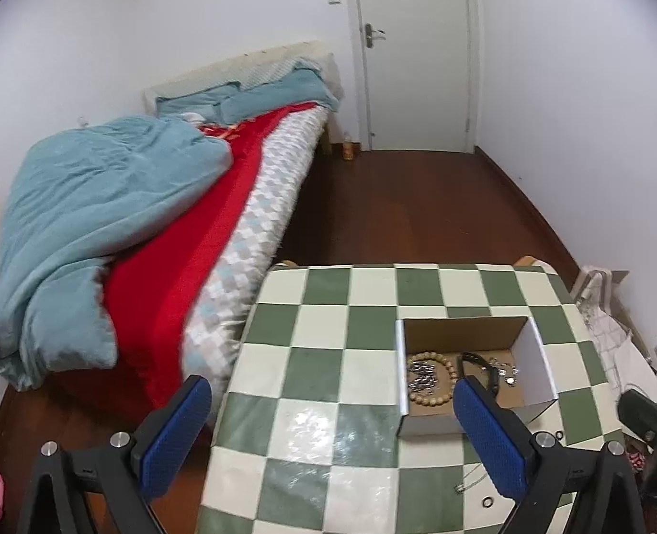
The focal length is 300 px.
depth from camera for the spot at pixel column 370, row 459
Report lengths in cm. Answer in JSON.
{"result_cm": 27.2}
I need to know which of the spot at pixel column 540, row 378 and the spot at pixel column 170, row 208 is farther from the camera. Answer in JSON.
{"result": "spot at pixel column 170, row 208"}
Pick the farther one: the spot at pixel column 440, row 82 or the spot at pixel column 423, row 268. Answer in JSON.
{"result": "spot at pixel column 440, row 82"}
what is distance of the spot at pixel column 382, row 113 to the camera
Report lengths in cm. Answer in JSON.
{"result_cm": 200.0}
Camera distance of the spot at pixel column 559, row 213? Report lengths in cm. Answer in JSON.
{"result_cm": 107.6}
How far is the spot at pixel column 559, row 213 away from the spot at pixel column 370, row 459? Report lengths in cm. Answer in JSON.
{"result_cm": 141.8}
